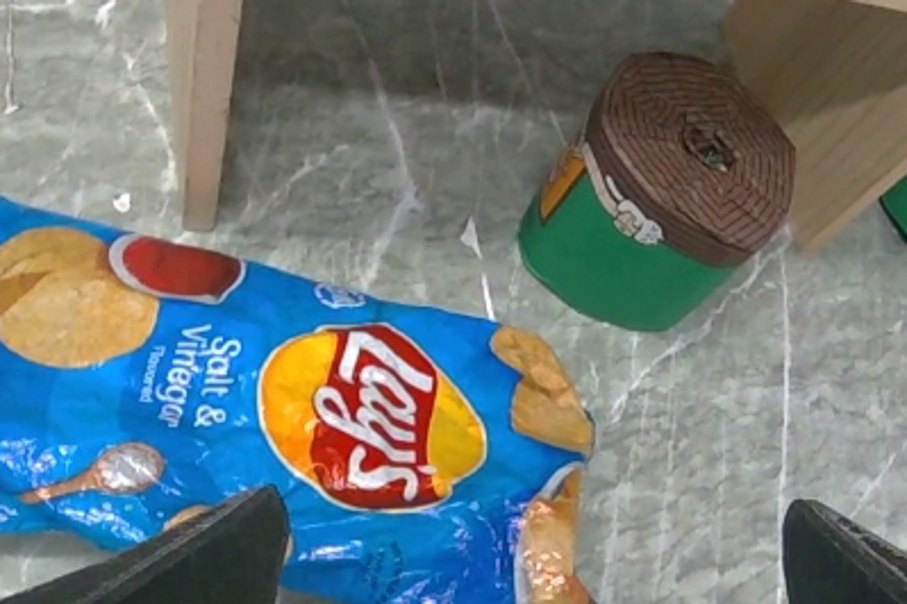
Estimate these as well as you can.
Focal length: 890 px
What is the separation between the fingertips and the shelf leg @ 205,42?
I estimate 26.7 centimetres.
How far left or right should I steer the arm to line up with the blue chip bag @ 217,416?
My estimate is 13.3 centimetres to the left.
